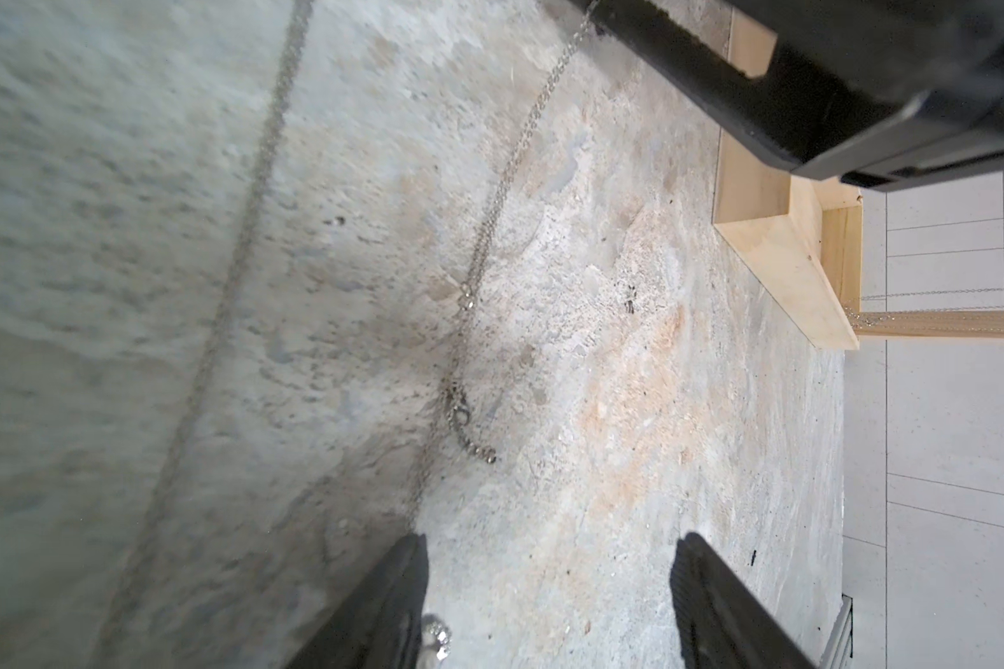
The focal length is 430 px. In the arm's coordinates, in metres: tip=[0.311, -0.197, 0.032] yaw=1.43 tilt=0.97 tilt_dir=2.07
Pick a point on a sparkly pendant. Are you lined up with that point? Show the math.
Sparkly pendant: pixel (436, 636)
Spot straight below the gripper: (476, 516)
Gap right in the image ≈ -0.012 m
Gap up in the image ≈ -0.022 m
Image right, in the arm's axes = (cos(yaw), sin(yaw)) = (cos(1.43), sin(1.43)) = (0.140, 0.990)
Image up, in the arm's axes = (-sin(yaw), cos(yaw)) = (-0.990, 0.140)
Move = gap right × image right + gap up × image up = -0.012 × (0.140, 0.990) + (-0.022) × (-0.990, 0.140) = (0.020, -0.015) m
New position = tip + move = (0.311, -0.197) + (0.020, -0.015) = (0.331, -0.212) m
Length of the move = √(0.020² + (-0.015)²) = 0.025 m
Lined up (within 0.02 m)? 0.025 ≥ 0.02, so no
